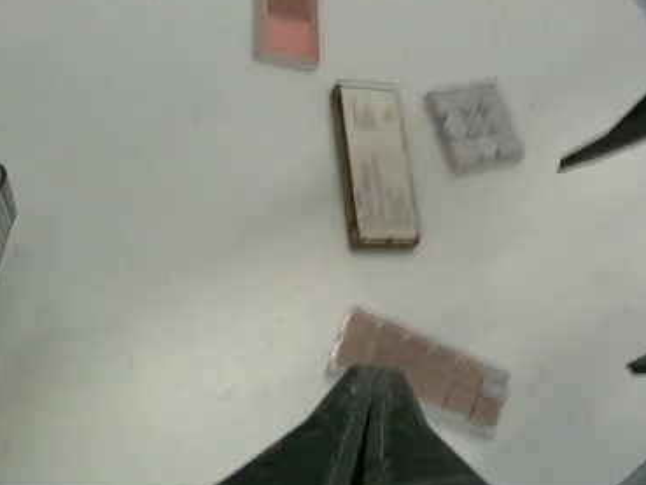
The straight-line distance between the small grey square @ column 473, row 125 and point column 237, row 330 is 249 millimetres.
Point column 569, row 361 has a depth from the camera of 510 millimetres.
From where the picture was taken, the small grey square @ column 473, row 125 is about 547 millimetres away.
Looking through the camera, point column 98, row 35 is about 500 millimetres away.
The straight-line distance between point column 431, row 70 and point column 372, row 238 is 166 millimetres.
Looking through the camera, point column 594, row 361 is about 515 millimetres away.
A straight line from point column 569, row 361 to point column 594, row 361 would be 23 millimetres long.
